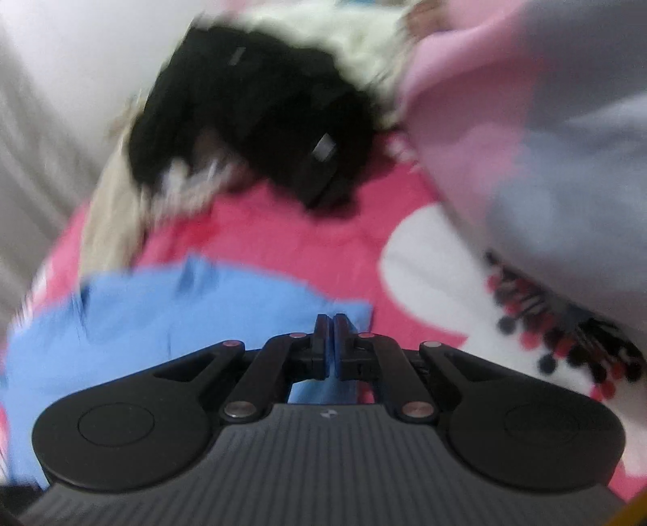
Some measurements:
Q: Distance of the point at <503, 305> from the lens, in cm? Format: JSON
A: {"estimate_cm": 13.0}
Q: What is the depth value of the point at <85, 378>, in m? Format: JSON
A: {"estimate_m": 0.182}
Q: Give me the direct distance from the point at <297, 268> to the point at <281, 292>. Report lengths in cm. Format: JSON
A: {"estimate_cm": 2.0}
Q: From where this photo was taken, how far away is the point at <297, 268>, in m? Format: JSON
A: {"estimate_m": 0.189}
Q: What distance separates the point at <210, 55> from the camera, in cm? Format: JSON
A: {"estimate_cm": 19.1}
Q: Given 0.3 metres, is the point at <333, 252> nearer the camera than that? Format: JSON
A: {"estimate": true}
